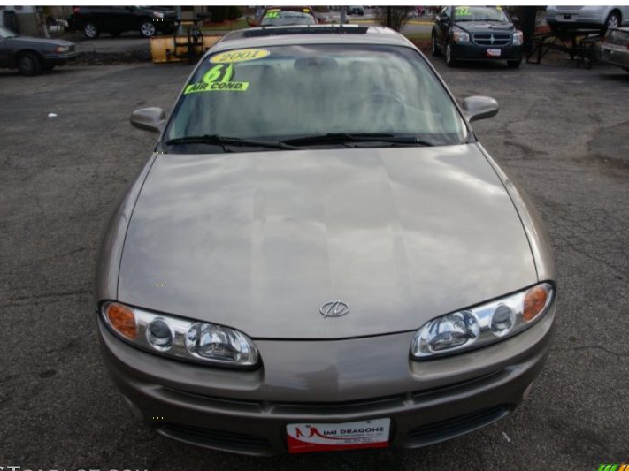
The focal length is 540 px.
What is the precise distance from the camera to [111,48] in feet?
64.5

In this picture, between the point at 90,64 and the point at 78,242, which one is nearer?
the point at 78,242

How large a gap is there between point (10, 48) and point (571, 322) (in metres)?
15.0

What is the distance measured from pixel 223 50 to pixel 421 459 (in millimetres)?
2699

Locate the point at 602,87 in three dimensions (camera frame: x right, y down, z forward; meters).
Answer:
(5.91, -3.06, 10.97)

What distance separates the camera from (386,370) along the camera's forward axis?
71.0 inches

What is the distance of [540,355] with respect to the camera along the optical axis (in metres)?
2.08

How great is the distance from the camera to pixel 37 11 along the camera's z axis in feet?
66.1

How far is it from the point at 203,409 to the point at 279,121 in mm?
1703

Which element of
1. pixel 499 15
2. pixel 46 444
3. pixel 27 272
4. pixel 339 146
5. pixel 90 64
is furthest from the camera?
pixel 90 64

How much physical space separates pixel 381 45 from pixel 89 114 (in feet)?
23.9

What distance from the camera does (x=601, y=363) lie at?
2.84m

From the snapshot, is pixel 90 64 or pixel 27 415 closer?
pixel 27 415

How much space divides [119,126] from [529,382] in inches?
301

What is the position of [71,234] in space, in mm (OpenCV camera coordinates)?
(-2026, -7, 4565)

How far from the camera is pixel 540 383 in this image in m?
2.70

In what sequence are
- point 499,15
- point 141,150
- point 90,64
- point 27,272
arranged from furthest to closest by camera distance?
point 90,64 → point 499,15 → point 141,150 → point 27,272

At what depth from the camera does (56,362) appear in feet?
9.75

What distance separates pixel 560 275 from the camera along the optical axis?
12.2 ft

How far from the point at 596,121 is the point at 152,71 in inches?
437

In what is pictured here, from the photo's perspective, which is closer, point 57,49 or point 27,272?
point 27,272

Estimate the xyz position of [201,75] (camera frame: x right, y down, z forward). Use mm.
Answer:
(-699, -990, 3371)

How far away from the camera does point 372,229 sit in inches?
87.4
